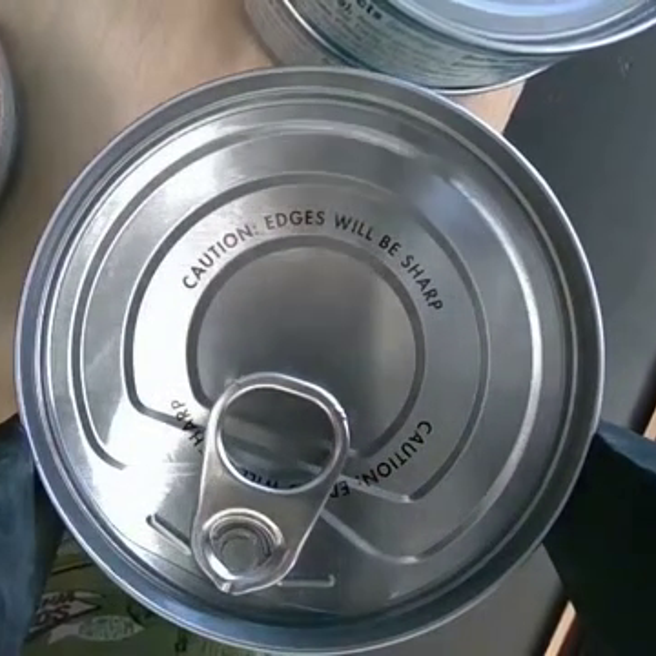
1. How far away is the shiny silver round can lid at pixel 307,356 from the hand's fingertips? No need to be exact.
About 1 inch.
